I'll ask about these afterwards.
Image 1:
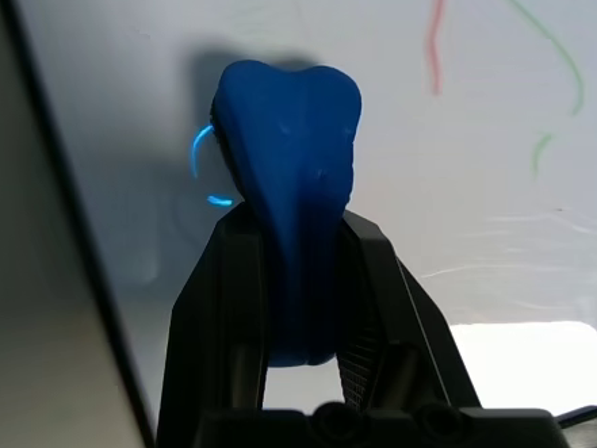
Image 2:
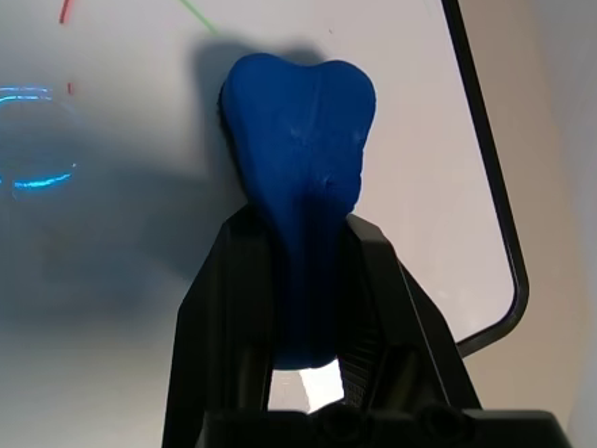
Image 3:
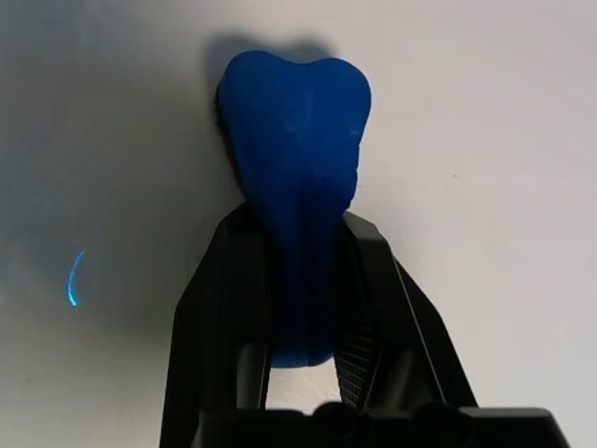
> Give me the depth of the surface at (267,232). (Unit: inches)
4.8 inches
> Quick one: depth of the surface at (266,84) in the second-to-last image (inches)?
5.0 inches
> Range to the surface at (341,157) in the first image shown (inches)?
5.1 inches
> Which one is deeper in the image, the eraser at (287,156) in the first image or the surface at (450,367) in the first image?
The eraser at (287,156) in the first image
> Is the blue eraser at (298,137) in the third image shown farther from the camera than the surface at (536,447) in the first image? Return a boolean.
True
